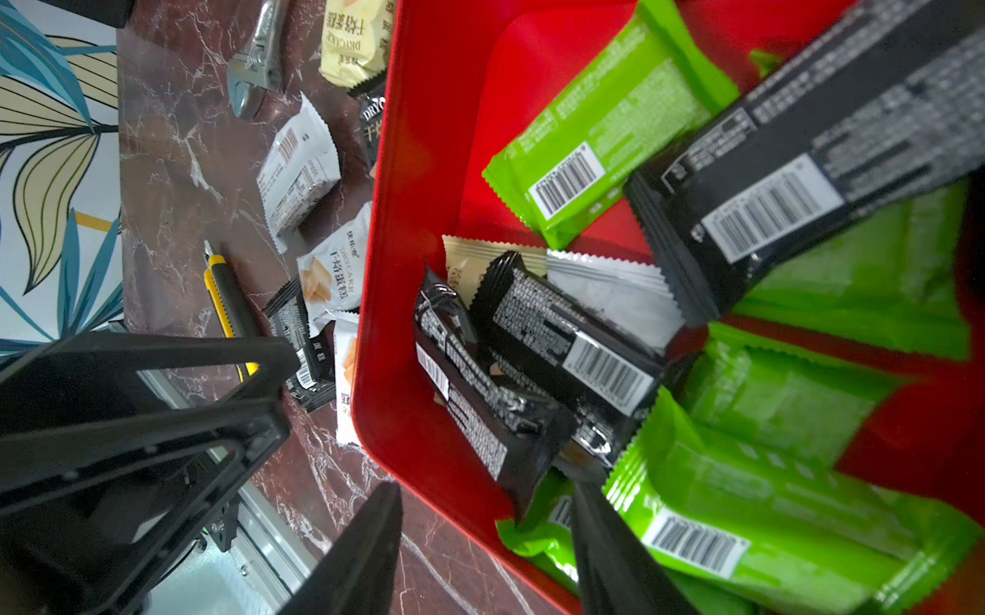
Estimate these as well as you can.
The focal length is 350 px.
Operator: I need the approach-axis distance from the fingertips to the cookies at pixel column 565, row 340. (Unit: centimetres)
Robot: 4.5 centimetres
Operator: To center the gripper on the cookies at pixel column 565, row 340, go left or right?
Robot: Right
